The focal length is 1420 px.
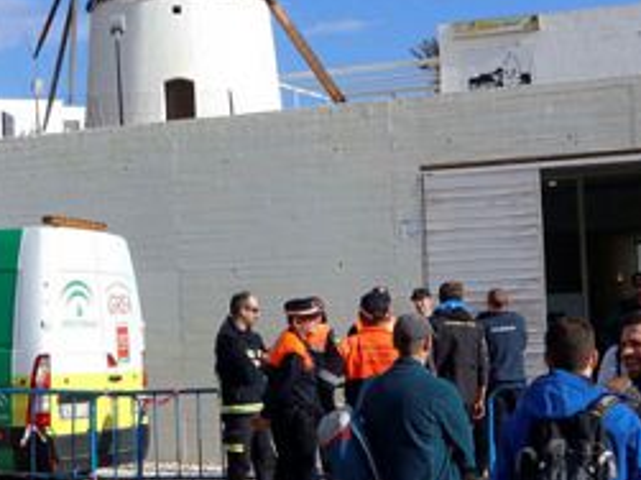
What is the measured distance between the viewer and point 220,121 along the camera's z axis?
1535cm

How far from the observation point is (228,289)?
50.1ft

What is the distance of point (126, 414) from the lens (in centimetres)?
1239

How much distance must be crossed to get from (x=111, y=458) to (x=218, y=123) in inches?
182

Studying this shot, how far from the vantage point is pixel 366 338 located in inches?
374

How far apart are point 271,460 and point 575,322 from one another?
17.5ft

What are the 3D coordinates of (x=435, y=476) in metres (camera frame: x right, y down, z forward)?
(0.49, 1.01, 6.03)

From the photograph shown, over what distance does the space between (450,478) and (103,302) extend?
6977 mm

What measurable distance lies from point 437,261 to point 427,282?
0.82 ft

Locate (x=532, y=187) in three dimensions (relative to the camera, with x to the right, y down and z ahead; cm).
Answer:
(208, -51, 1414)

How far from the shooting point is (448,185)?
14.4 m

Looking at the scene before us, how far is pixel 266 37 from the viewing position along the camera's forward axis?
25.2 m

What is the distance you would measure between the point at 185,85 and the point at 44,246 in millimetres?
12148

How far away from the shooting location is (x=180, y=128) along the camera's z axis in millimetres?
15635

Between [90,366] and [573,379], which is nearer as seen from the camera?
[573,379]

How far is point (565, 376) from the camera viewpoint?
4976mm

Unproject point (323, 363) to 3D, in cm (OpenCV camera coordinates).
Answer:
(1, 86, 981)

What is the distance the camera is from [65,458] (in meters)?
11.7

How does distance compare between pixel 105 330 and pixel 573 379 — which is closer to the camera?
pixel 573 379

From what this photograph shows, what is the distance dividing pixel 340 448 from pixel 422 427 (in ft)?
3.67
